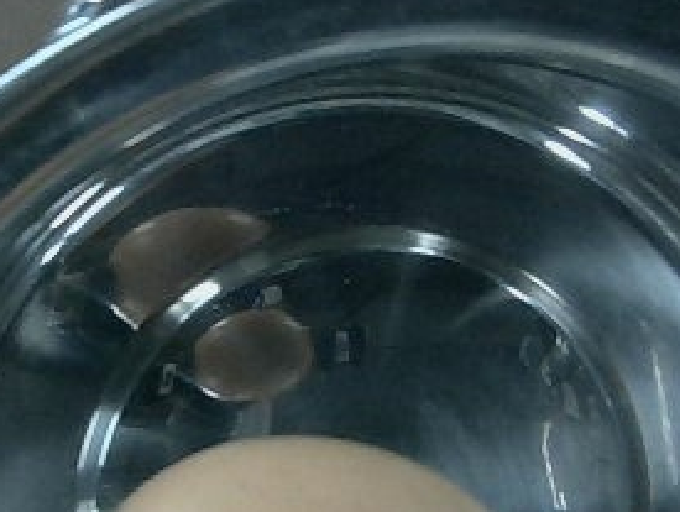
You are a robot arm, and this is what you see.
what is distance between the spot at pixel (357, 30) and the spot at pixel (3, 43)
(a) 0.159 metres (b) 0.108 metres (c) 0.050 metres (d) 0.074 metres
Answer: (b) 0.108 metres
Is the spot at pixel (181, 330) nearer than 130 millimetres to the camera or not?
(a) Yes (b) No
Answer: (b) No
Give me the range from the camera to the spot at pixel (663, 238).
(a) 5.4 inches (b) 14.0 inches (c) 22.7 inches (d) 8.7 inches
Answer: (d) 8.7 inches
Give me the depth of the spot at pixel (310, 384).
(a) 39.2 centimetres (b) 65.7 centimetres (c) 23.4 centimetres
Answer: (c) 23.4 centimetres
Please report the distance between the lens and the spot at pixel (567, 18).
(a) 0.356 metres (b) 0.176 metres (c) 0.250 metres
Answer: (b) 0.176 metres
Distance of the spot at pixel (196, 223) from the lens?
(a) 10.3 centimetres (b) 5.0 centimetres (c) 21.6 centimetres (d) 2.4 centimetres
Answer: (c) 21.6 centimetres
